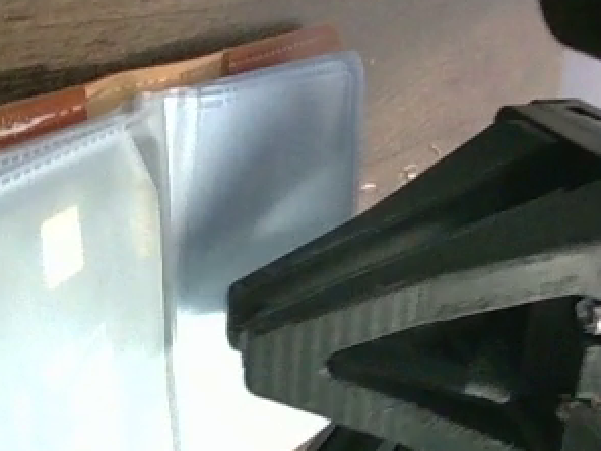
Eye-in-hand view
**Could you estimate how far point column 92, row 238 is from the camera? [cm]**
12.7 cm

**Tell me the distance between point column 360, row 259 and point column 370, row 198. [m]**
0.119 m

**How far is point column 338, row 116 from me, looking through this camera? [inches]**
7.8 in

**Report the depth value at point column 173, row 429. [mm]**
164 mm

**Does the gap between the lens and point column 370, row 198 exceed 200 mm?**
yep

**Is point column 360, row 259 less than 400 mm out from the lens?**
yep

